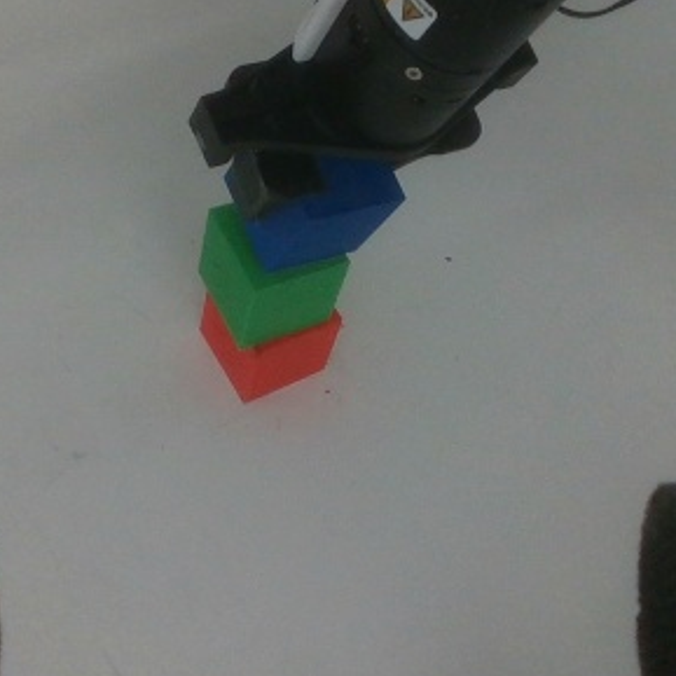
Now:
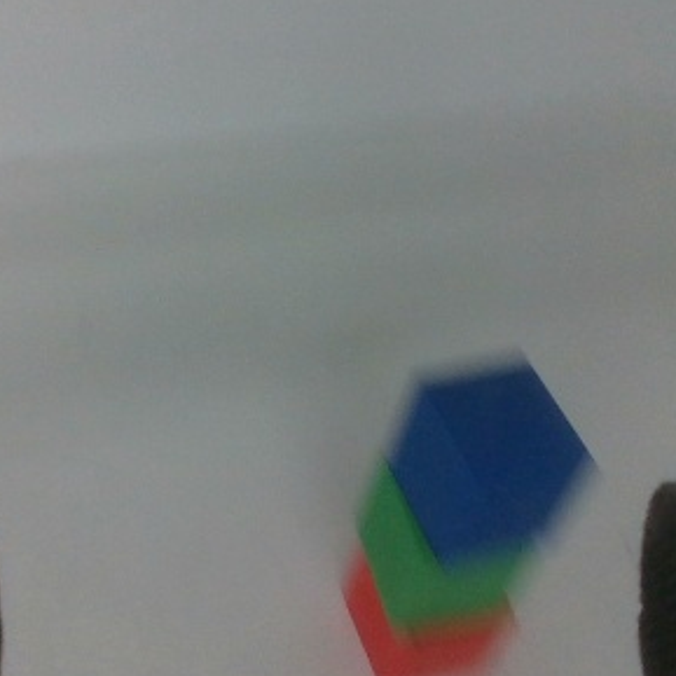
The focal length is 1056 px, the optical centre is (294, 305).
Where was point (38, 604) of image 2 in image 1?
out of view
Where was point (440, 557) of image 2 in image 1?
[264, 279]
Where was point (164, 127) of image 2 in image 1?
out of view
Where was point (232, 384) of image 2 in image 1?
[75, 163]
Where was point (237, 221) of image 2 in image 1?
[57, 5]
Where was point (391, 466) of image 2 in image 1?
[215, 210]
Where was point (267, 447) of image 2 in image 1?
[116, 215]
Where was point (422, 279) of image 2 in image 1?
[242, 39]
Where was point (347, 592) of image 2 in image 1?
[201, 327]
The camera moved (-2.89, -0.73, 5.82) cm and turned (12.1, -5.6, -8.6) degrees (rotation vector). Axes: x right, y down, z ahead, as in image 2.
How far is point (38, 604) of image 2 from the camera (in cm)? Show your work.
Same point in image 1: out of view, so can't triangulate
Depth ≈ 46.2 cm
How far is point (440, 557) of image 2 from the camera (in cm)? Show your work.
Same point in image 1: (264, 279)
Lens distortion: small
Without the rotation = (264, 279) rotated by (-12.1, 5.6, 8.6) degrees = (355, 507)
Parallax in x = 355 − 440 = -85 px
Pixels from centre = 355 − 294 = 61 px
Depth = (focal length × move right − pixels from centre × move ahead) ÷ parallax = (1056 × (-2.89) − 61 × 5.82) ÷ (-85) = (-3051.84 − 355.02) ÷ (-85) = -3406.86 ÷ (-85) = 40.1 cm
